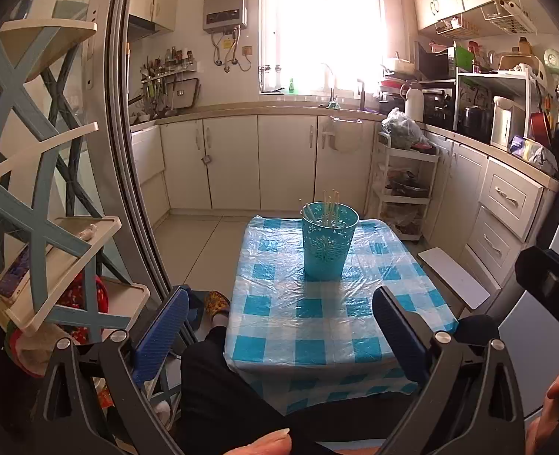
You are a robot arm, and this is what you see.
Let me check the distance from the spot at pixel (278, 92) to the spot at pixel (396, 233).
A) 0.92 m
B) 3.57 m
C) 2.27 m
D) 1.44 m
D
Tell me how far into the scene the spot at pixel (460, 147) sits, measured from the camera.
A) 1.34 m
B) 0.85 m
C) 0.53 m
B
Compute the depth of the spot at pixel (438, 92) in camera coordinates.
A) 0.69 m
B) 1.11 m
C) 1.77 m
B
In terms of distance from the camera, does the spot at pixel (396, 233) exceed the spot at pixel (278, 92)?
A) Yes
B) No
B
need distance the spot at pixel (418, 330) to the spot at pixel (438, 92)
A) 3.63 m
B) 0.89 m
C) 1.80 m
C
